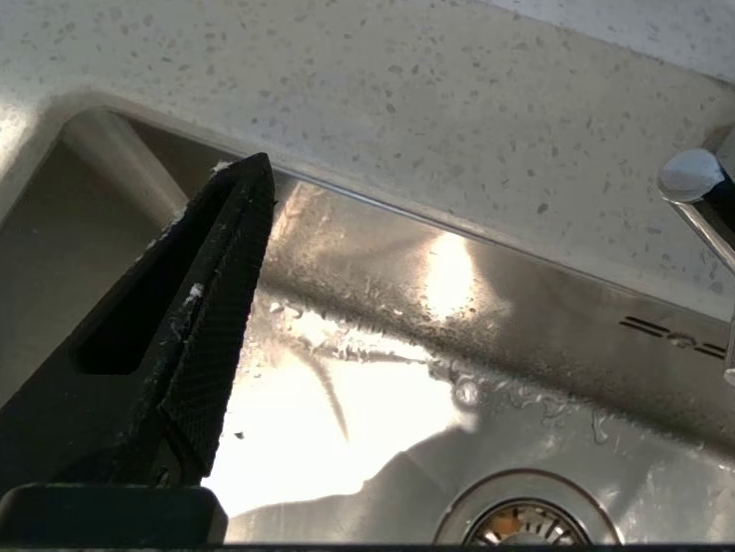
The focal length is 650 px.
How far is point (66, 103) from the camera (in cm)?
25.0
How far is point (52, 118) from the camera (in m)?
0.249
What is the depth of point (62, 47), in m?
0.255
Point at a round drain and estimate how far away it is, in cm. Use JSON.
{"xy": [525, 508], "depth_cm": 42.5}
